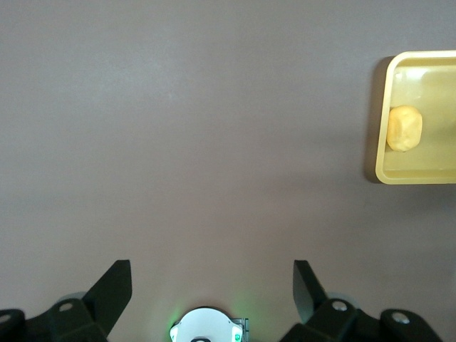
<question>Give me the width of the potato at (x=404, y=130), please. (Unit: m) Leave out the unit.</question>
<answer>0.063</answer>
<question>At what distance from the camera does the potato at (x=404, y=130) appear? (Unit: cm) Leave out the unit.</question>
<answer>54.7</answer>
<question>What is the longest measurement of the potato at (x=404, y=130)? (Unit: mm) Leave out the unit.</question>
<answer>91</answer>
